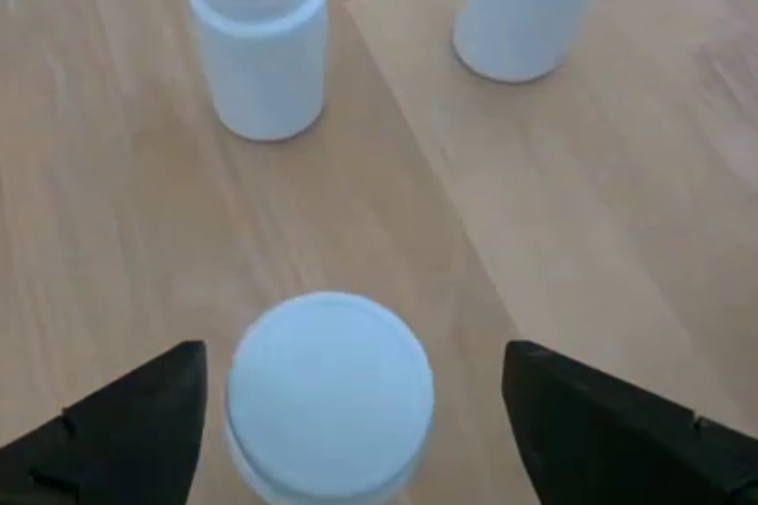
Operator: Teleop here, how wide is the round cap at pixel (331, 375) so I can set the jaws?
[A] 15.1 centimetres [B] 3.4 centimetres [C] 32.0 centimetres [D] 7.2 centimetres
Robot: B
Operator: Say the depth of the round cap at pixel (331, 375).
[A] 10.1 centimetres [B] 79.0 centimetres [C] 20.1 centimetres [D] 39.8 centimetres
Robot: A
